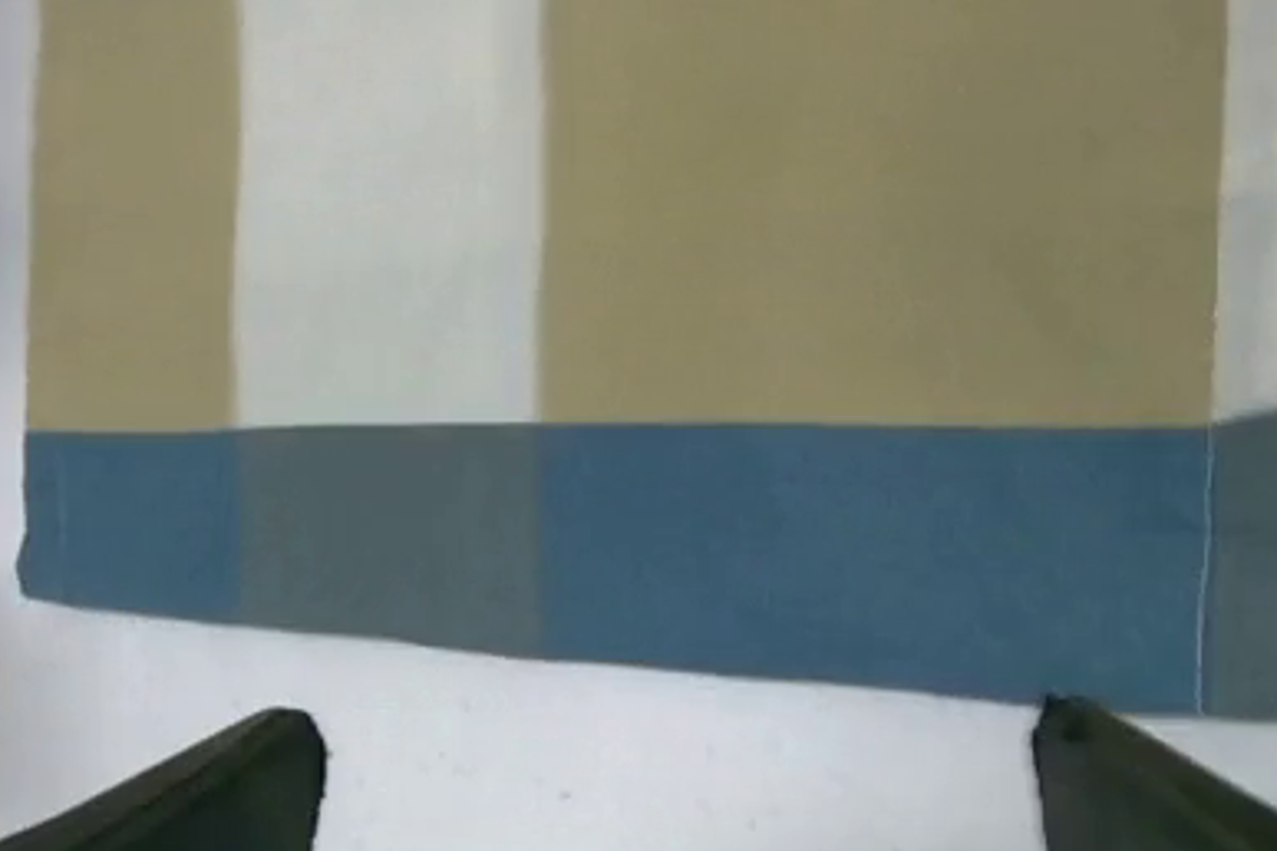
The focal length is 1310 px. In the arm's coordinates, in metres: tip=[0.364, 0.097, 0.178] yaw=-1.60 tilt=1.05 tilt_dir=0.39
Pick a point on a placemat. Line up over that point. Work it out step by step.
Placemat: at (691, 216)
Going straight down, the gripper lands at: (1113, 679)
Offset right in the picture ≈ -0.102 m
Offset up in the picture ≈ 0.114 m
Picture right, in the arm's axes = (cos(yaw), sin(yaw)) = (cos(-1.60), sin(-1.60)) = (-0.029, -1.000)
Picture up, in the arm's axes = (-sin(yaw), cos(yaw)) = (1.000, -0.029)
Move = offset right * picture right + offset up * picture up = -0.102 * (-0.029, -1.000) + 0.114 * (1.000, -0.029) = (0.117, 0.099) m
Goal = tip + move = (0.364, 0.097) + (0.117, 0.099) = (0.481, 0.196) m
Distance to move = sqrt(0.117^2 + 0.099^2) = 0.153 m
Lined up to begin with (within 0.02 m)? 0.153 >= 0.02, so no
